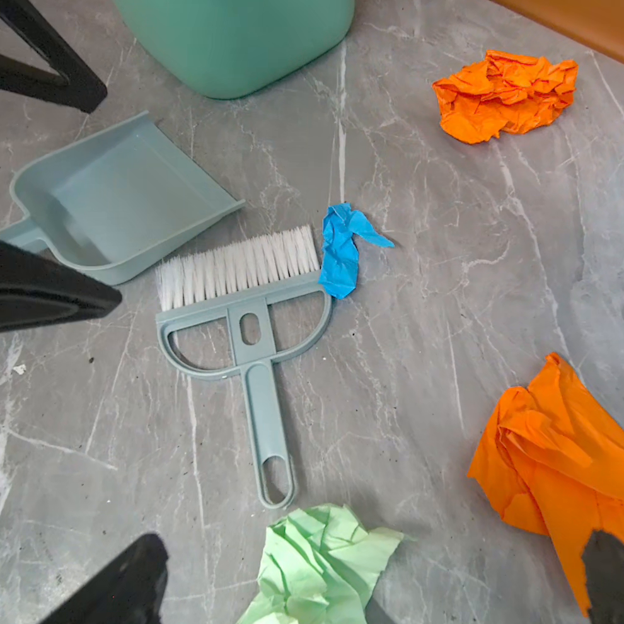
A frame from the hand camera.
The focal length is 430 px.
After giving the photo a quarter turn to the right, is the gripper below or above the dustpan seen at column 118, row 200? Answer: below
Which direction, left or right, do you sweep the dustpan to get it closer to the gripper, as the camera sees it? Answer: right
